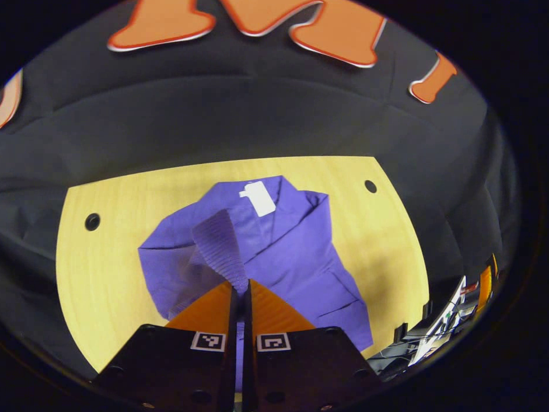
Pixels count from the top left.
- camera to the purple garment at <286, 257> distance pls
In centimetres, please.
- about 40 cm
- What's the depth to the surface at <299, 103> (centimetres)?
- about 31 cm
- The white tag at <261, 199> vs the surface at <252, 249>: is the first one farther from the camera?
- yes
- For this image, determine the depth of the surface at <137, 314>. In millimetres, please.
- about 254 mm
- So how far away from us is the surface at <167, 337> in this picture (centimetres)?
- about 5 cm
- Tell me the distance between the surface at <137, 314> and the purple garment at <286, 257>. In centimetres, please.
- about 37 cm
